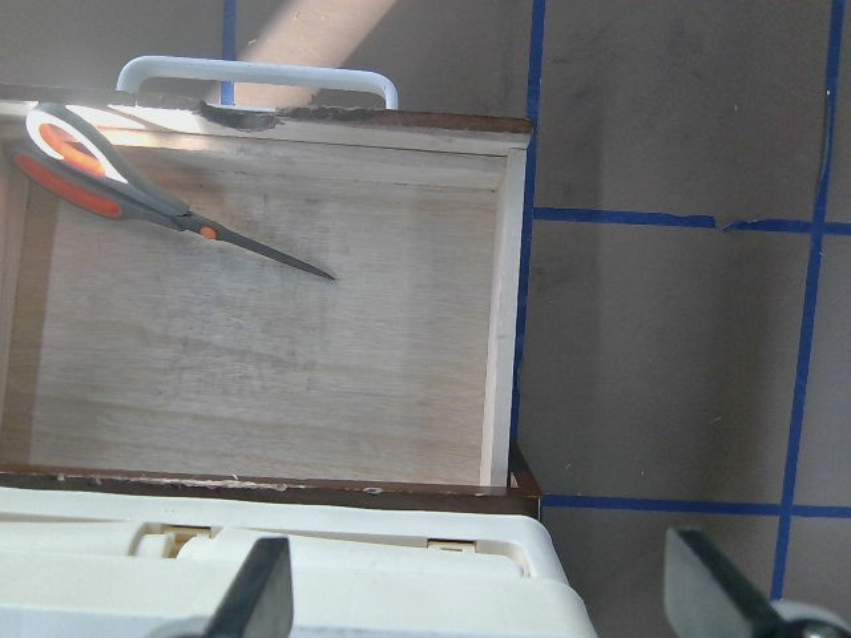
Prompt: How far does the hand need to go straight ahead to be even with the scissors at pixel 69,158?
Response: around 19.8 centimetres

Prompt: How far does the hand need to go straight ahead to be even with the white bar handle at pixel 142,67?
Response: around 21.7 centimetres

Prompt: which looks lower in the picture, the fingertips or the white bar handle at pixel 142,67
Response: the fingertips

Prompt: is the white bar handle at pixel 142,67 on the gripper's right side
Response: no

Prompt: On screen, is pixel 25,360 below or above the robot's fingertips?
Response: above

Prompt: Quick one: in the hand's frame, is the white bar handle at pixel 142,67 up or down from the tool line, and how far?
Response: up by 18.4 centimetres

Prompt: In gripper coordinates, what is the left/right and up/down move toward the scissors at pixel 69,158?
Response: left by 21.5 centimetres, up by 12.9 centimetres

